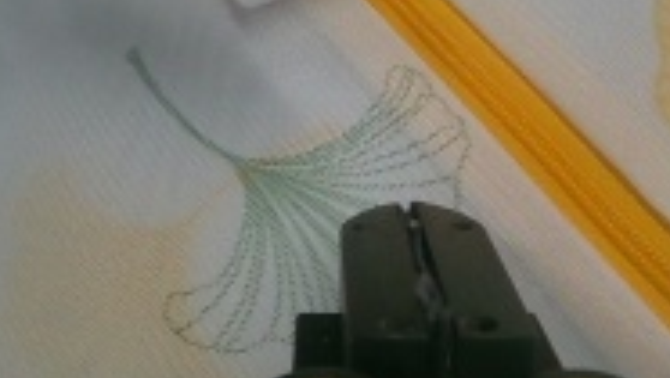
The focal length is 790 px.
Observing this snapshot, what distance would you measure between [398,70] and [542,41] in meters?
0.024

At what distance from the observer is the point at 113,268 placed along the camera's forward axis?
121 millimetres

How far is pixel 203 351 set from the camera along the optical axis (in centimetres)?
11.2

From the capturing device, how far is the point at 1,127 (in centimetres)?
13.8

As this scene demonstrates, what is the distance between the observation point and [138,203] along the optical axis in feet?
0.412

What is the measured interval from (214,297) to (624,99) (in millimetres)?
69

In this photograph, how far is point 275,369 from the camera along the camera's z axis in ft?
0.356

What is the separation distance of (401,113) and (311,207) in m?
0.021

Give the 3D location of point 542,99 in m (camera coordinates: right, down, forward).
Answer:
(0.032, -0.014, 0.122)

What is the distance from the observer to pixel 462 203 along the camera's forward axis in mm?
116

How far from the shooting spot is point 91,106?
13.6 cm

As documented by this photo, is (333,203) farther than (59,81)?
No

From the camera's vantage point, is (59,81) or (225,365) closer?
(225,365)

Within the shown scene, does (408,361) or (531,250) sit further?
(531,250)

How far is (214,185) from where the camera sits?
0.125 m

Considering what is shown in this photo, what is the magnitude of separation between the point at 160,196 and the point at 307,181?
0.94 inches

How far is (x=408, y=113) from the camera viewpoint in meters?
0.125

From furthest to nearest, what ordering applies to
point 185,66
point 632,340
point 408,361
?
point 185,66 → point 632,340 → point 408,361

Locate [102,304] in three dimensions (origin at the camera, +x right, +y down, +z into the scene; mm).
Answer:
(-35, 18, 118)

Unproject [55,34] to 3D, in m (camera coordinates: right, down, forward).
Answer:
(-0.051, -0.028, 0.146)

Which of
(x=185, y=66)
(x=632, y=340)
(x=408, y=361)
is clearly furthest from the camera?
(x=185, y=66)

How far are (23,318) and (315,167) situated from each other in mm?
51
